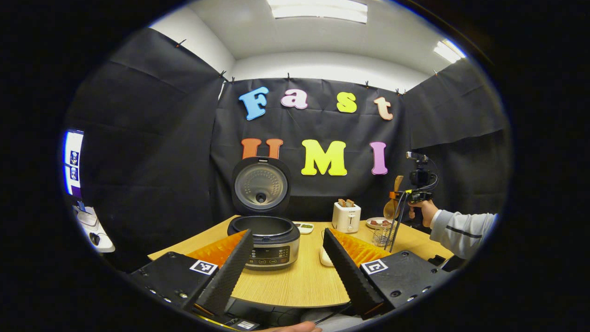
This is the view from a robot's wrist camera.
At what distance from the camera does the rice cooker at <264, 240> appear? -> Around 33.2 cm.
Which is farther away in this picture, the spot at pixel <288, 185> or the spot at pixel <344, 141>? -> The spot at pixel <344, 141>.
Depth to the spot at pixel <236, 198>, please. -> Around 52.4 cm.
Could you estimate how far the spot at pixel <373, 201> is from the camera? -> Around 96.1 cm.
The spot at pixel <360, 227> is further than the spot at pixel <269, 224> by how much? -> Around 23.7 cm.
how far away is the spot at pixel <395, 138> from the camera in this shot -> Around 97.1 cm.
